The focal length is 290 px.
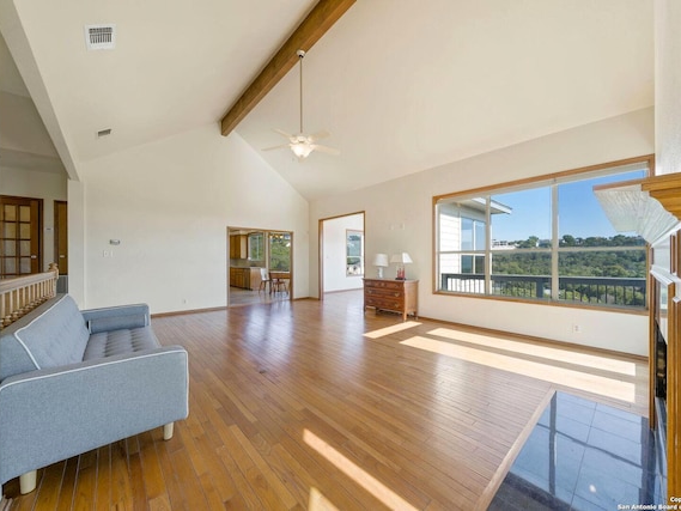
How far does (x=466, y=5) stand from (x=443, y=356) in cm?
369

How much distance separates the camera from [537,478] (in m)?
1.62

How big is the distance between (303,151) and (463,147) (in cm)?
261

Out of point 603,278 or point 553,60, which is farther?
point 603,278

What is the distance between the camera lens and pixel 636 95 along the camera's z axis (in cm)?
312

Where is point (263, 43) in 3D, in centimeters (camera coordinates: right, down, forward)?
(-96, -264, 359)

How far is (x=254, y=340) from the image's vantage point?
416 centimetres

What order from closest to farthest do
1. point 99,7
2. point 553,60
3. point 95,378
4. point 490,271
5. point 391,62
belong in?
point 95,378, point 99,7, point 553,60, point 391,62, point 490,271

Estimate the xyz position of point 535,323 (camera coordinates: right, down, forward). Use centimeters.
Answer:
(275, 96, 410)

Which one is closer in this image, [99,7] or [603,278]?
[99,7]

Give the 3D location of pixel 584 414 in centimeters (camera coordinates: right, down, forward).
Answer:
(186, 121, 222)

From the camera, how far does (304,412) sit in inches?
88.8

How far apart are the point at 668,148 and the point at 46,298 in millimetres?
4512

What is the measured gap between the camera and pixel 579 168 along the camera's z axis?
12.1ft

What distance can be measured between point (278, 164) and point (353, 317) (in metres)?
4.16

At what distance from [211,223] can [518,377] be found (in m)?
6.16

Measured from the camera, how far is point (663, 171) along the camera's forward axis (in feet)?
4.04

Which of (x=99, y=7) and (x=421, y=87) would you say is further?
(x=421, y=87)

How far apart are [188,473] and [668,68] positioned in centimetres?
286

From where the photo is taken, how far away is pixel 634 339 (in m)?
3.39

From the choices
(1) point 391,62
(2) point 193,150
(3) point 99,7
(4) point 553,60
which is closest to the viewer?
(3) point 99,7

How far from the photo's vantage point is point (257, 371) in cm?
304

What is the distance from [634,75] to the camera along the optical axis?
296 cm
